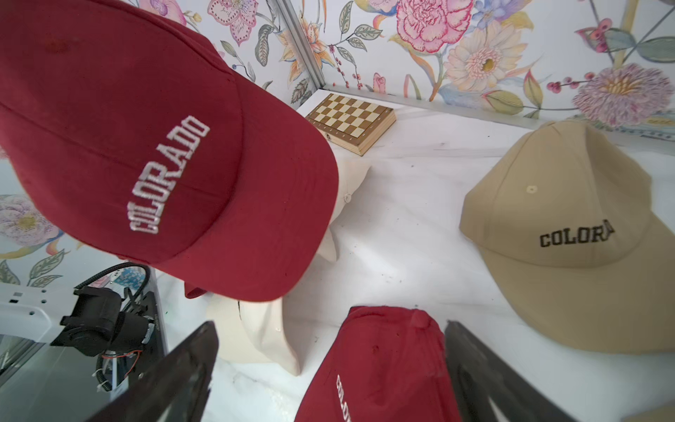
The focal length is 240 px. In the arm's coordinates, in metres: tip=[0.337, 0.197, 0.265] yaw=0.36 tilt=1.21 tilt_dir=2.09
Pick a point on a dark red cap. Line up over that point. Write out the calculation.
Dark red cap: pixel (102, 69)
Going straight down, the gripper lands at: (395, 379)
Offset right in the image ≈ -0.068 m
Offset up in the image ≈ 0.082 m
Image right, in the arm's axes = (cos(yaw), sin(yaw)) = (cos(0.36), sin(0.36)) = (0.936, 0.352)
Image up, in the arm's axes = (-sin(yaw), cos(yaw)) = (-0.352, 0.936)
Move = offset right × image right + offset up × image up = -0.068 × (0.936, 0.352) + 0.082 × (-0.352, 0.936) = (-0.093, 0.053) m
Goal = tip + move = (0.337, 0.197) + (-0.093, 0.053) = (0.244, 0.250) m
Length of the move = √((-0.093)² + 0.053²) = 0.107 m
Lined up before moving (within 0.02 m)? 0.107 ≥ 0.02, so no
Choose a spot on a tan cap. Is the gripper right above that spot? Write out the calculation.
Tan cap: pixel (573, 241)
Going straight down, the gripper lands at: (395, 379)
Offset right in the image ≈ 0.191 m
Offset up in the image ≈ 0.109 m
Image right, in the arm's axes = (cos(yaw), sin(yaw)) = (cos(0.36), sin(0.36)) = (0.936, 0.352)
Image up, in the arm's axes = (-sin(yaw), cos(yaw)) = (-0.352, 0.936)
Move = offset right × image right + offset up × image up = 0.191 × (0.936, 0.352) + 0.109 × (-0.352, 0.936) = (0.140, 0.169) m
Goal = tip + move = (0.337, 0.197) + (0.140, 0.169) = (0.477, 0.366) m
Length of the move = √(0.140² + 0.169²) = 0.219 m
Lined up (within 0.02 m)? 0.219 ≥ 0.02, so no
